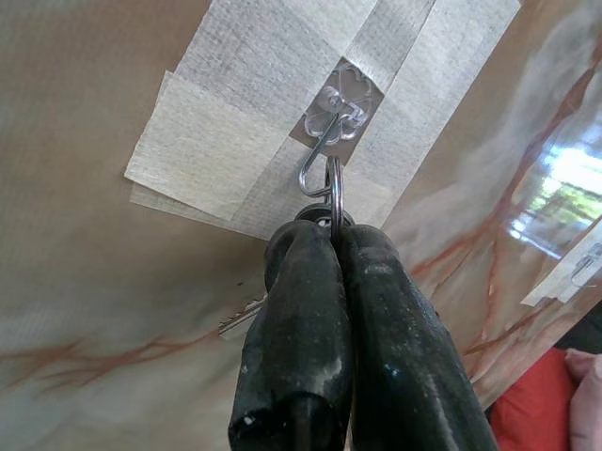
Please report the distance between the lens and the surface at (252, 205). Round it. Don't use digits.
four inches
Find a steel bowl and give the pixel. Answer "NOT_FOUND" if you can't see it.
NOT_FOUND
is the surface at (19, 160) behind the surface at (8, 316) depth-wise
no
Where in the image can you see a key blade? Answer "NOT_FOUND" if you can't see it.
(240, 319)
